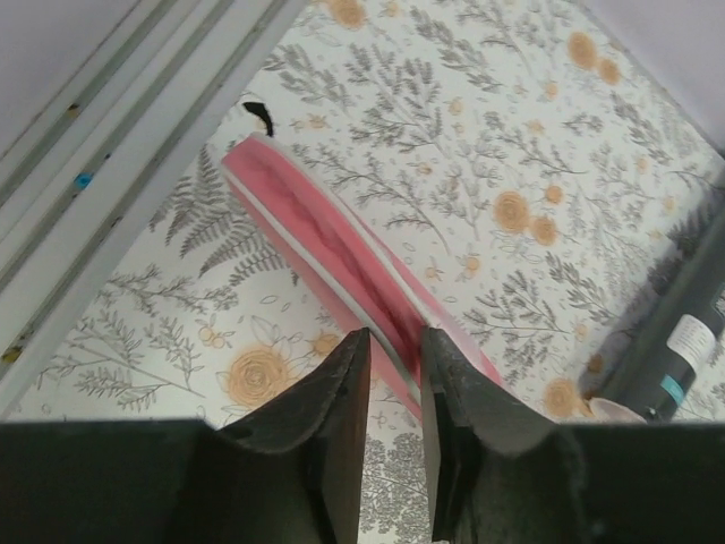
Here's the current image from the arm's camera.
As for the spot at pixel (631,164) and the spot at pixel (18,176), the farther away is the spot at pixel (631,164).
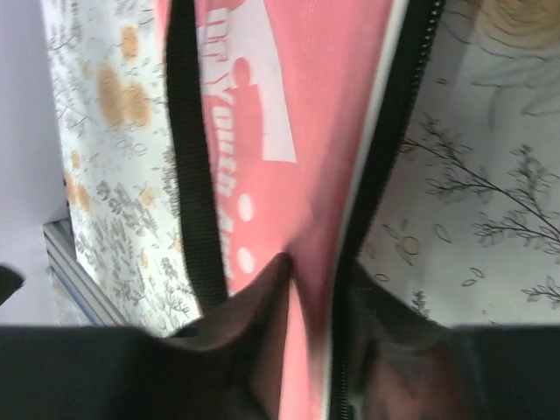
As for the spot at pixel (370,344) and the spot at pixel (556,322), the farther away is the spot at pixel (556,322).
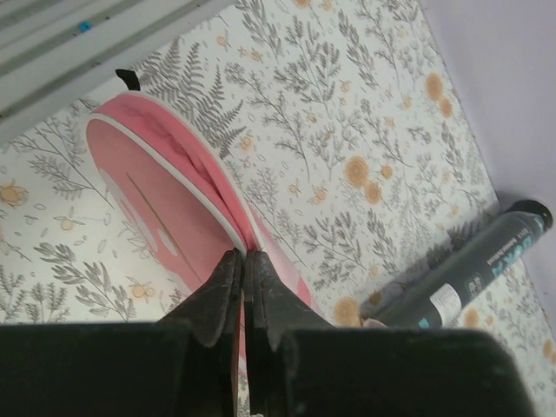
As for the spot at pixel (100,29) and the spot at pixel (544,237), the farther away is the spot at pixel (544,237).
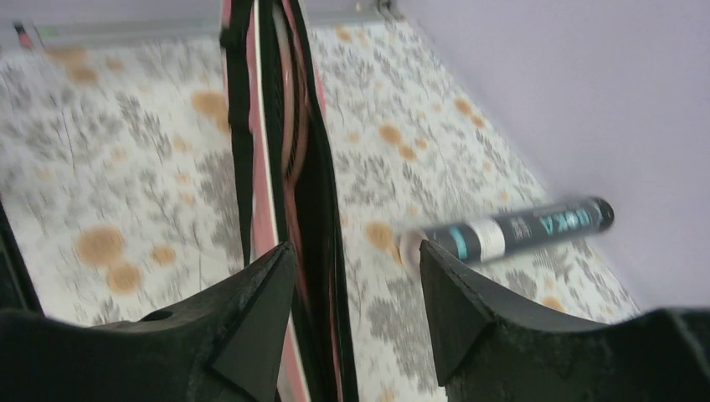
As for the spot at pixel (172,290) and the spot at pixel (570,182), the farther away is the spot at pixel (570,182).
